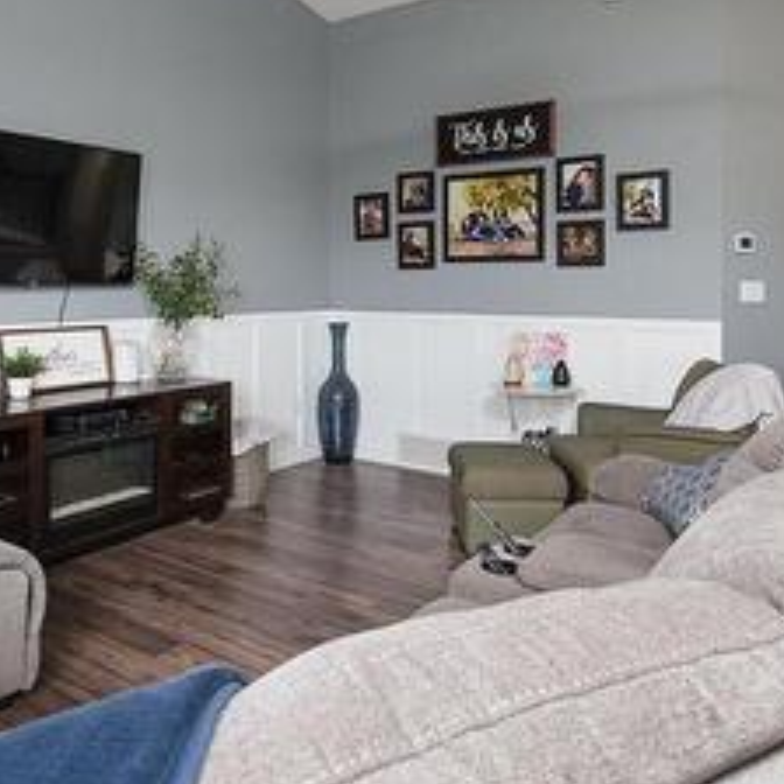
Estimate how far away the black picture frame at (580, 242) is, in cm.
431.2
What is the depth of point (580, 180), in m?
4.28
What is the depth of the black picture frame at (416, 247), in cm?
497.3
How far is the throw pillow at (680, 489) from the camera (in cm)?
230.4
